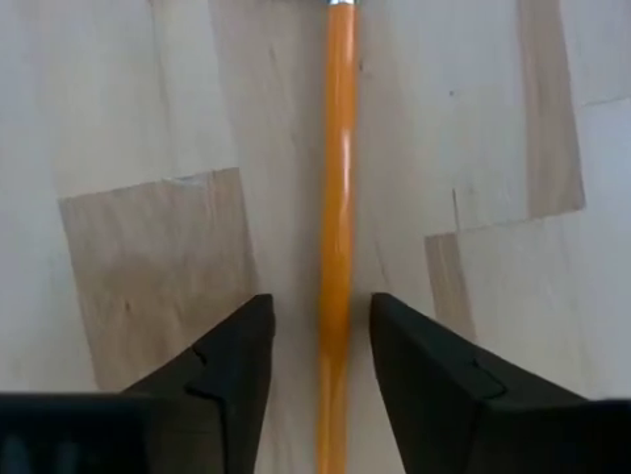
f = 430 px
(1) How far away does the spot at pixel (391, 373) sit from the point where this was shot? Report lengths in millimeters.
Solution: It's 89 millimeters away.
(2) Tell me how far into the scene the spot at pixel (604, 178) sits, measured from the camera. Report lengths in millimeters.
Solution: Close to 100 millimeters.
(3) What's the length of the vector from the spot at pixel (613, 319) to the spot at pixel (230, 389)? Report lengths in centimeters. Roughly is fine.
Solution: Approximately 9 centimeters.
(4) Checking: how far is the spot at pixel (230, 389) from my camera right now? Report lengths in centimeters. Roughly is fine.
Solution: 6 centimeters.
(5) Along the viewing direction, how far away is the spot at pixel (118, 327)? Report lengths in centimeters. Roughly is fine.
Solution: Looks like 9 centimeters.
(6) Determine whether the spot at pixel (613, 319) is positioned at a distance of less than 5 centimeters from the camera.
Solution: No.
